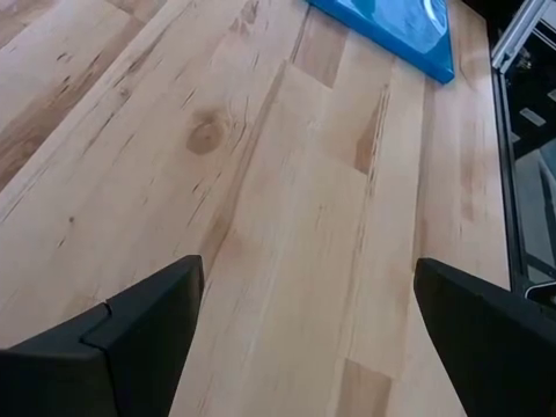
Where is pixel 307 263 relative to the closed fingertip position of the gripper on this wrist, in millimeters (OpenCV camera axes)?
(5, 11, 102)

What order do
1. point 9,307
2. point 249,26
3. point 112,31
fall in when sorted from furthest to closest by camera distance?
1. point 249,26
2. point 112,31
3. point 9,307

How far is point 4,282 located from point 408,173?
256 mm

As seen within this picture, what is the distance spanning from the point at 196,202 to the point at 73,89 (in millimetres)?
87

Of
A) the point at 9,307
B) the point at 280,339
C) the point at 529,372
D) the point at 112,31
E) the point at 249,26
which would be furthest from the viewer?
the point at 249,26

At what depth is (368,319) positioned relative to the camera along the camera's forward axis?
213mm

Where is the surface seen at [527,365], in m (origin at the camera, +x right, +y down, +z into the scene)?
(0.045, 0.028, 0.066)

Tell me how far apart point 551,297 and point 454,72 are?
252mm

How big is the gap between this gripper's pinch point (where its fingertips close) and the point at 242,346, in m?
0.085

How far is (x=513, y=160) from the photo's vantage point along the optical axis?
1.201 ft

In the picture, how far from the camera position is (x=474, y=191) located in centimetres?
31.4

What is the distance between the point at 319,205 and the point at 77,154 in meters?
0.136

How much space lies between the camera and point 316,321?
198mm

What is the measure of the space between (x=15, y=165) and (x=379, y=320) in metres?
0.201

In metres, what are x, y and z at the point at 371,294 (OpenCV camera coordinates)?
(0.055, 0.051, 0.221)

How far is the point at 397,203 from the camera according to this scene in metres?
0.266

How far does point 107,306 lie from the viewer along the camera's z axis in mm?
73

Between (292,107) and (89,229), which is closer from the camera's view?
(89,229)

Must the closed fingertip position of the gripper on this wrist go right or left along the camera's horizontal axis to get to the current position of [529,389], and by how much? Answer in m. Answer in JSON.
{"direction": "right", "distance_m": 0.034}

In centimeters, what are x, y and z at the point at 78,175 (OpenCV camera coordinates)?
(-9.5, -1.6, 17.8)

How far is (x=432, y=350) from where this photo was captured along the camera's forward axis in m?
0.222

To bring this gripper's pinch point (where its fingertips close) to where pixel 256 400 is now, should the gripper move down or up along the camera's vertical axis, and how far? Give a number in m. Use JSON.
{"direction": "down", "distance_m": 0.067}

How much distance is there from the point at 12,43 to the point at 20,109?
0.137ft

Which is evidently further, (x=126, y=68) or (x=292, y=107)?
(x=292, y=107)

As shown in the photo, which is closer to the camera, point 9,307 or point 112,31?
point 9,307

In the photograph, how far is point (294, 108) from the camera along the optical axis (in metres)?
0.264

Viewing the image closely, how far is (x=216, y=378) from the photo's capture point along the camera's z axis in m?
0.165
